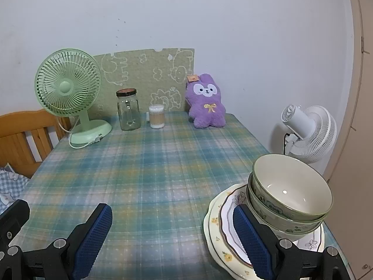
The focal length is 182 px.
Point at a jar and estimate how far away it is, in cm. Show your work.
Location: (128, 110)
Endpoints: (117, 111), (139, 107)
Size in pixels = √((139 - 117)² + (111 - 107)²) = 22 px
Real size ≈ 7.4 cm
Distance = focal length · real size / size in pixels = 182 · 7.4 / 22 = 61.2 cm
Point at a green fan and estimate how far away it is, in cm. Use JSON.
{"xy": [69, 88], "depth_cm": 42.7}
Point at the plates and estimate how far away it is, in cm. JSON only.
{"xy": [220, 239], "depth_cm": 22.7}
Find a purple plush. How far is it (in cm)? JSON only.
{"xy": [206, 103], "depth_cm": 60.8}
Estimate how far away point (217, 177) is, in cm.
40.6
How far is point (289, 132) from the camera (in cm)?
69.3
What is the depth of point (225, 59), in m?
0.64
